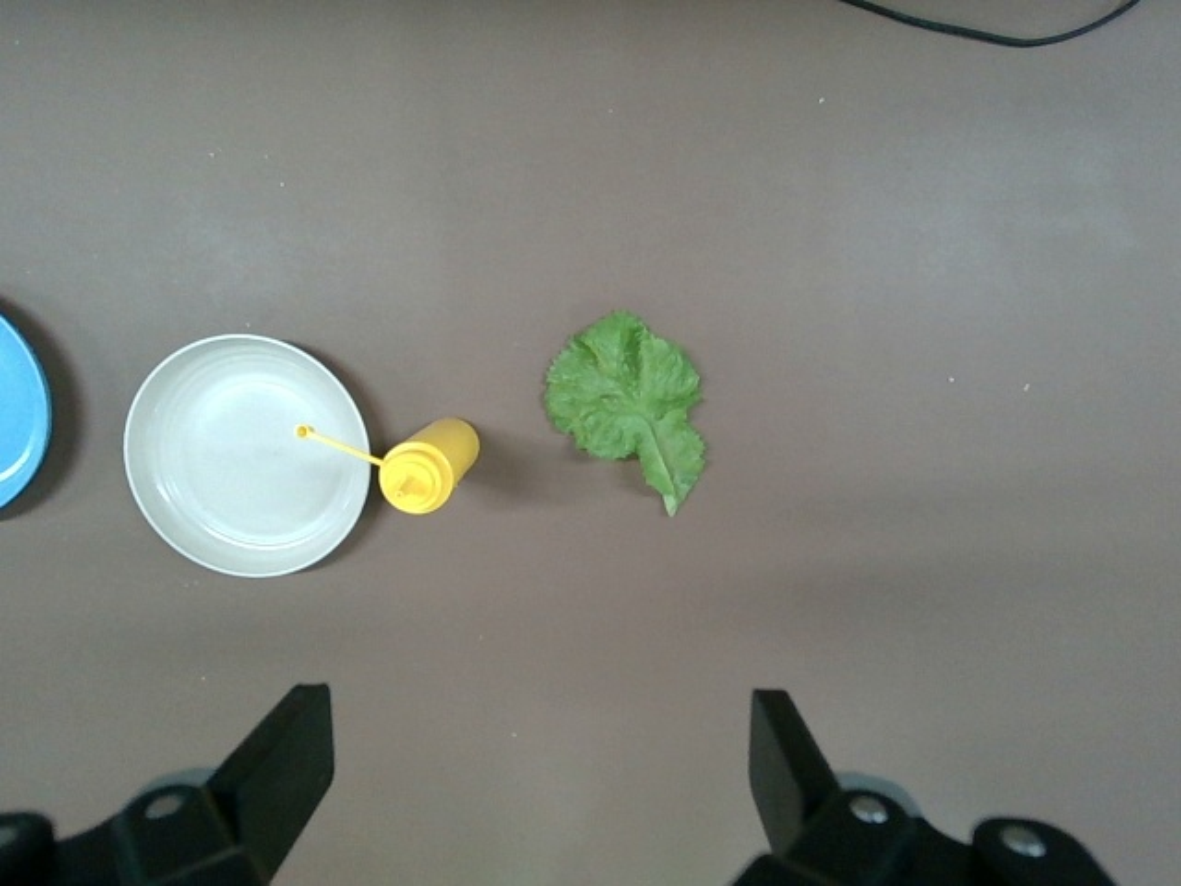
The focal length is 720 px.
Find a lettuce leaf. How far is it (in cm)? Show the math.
Pixel: (626, 395)
Edge pixels: (561, 348), (705, 454)
Size in the image = sqrt((705 - 561)^2 + (454 - 348)^2) = 179 px
Actual size: about 14.6 cm
Distance = focal length * actual size / size in the image = 720 * 14.6 / 179 = 58.7 cm
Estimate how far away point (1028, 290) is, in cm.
58.0
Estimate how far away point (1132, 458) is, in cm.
60.1
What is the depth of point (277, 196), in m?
0.563
